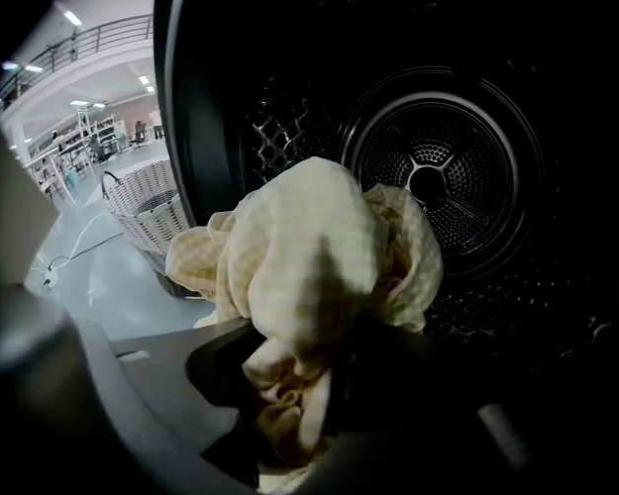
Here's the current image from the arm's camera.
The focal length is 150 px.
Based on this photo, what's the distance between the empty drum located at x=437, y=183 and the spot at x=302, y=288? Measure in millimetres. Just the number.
433
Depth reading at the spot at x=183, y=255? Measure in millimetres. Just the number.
82
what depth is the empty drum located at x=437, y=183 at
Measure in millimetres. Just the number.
292
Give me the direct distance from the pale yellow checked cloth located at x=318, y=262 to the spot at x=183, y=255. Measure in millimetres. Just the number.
90
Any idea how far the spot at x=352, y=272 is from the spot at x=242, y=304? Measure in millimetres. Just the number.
59
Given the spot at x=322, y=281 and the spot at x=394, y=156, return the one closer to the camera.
spot at x=322, y=281
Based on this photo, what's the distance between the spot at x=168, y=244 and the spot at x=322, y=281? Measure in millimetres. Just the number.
388
